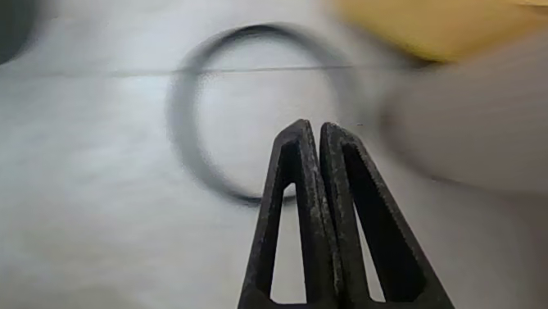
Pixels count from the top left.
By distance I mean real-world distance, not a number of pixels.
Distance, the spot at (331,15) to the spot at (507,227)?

Approximately 17.0 inches

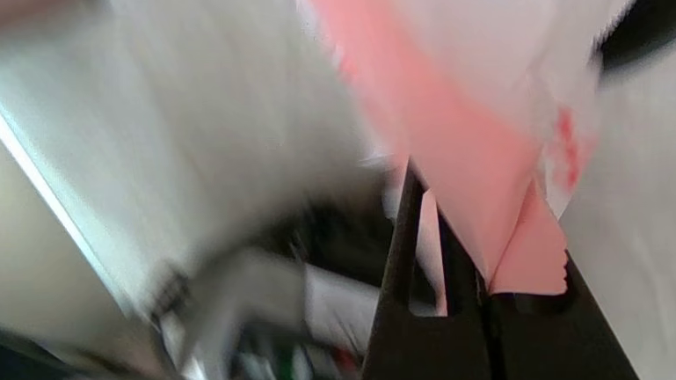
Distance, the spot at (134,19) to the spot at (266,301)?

Approximately 18.2 inches

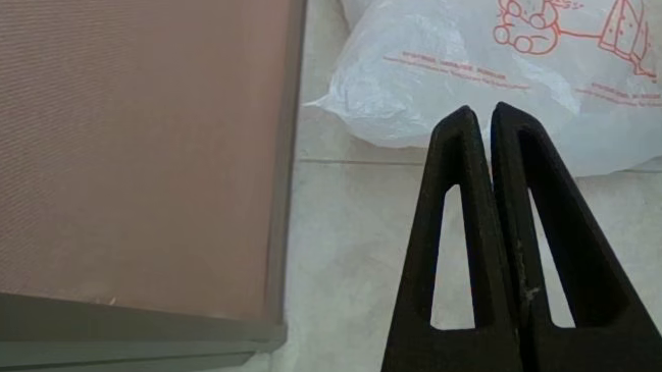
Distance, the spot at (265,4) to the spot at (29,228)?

Approximately 14.4 inches

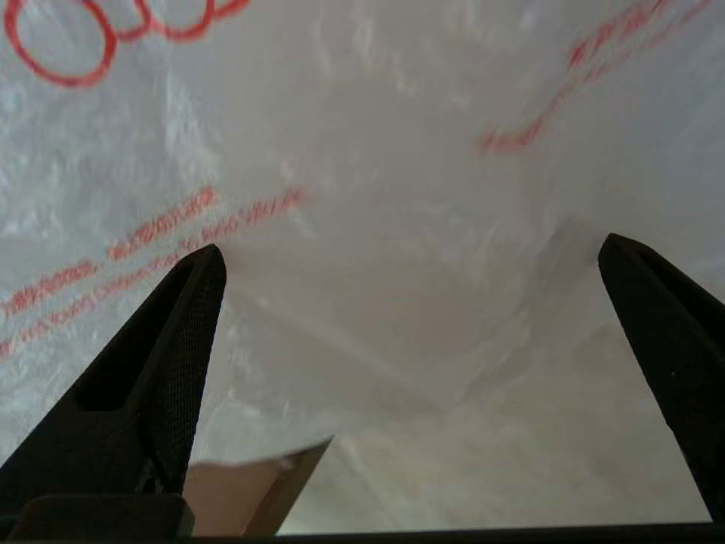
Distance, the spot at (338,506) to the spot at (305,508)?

Approximately 2.6 inches

